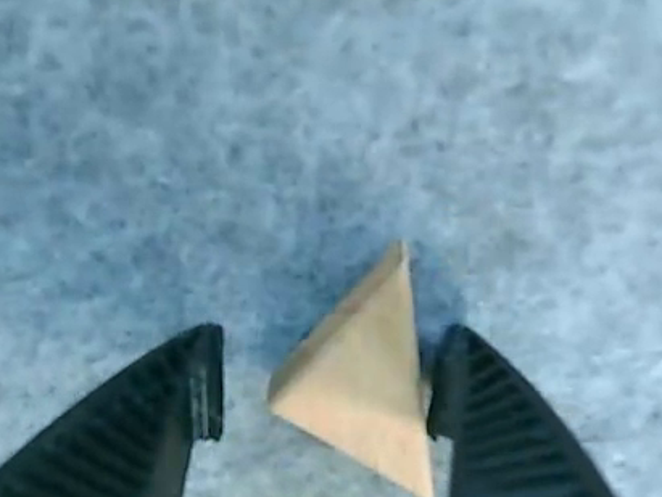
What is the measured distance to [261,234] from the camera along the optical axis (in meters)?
0.111

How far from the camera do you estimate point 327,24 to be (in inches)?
3.81

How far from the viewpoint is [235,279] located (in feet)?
0.375

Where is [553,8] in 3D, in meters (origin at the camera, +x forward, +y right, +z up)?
(0.097, 0.029, 0.032)

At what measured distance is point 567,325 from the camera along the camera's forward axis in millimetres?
121

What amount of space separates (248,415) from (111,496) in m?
0.042

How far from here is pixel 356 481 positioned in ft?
0.443

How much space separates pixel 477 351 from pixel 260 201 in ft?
0.133

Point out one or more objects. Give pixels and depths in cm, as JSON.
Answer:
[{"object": "counter", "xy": [65, 68], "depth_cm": 9.8}, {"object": "small wooden triangle", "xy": [368, 380], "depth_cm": 11.2}]

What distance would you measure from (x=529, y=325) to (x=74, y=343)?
0.243ft

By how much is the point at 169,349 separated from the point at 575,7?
0.077 meters

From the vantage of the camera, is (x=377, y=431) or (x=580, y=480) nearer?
(x=580, y=480)

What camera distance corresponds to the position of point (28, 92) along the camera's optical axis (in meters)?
0.099

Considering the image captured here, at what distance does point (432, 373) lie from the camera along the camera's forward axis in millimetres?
118

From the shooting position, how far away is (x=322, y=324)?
0.118 meters

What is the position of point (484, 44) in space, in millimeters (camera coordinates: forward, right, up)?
(99, 21, 28)

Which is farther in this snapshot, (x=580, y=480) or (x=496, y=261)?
(x=496, y=261)
